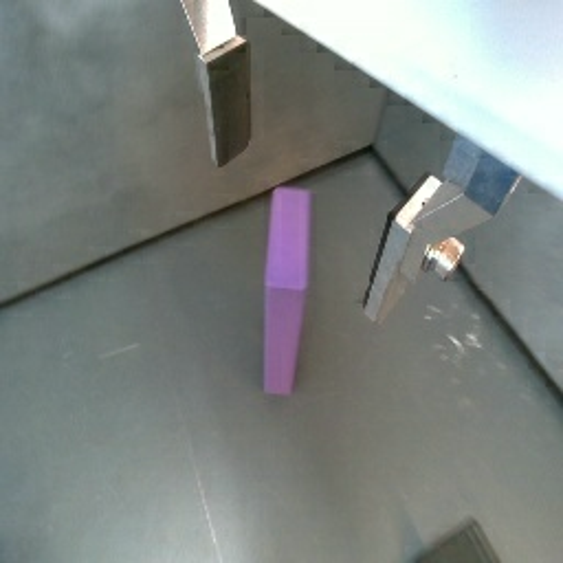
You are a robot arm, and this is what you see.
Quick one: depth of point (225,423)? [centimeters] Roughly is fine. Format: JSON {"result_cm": 24}
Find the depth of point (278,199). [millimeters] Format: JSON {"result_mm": 195}
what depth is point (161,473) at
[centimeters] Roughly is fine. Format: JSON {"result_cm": 22}
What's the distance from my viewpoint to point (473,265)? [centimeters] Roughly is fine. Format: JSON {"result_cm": 29}
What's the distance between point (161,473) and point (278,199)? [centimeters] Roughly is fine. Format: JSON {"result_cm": 15}
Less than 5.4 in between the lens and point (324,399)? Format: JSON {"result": false}
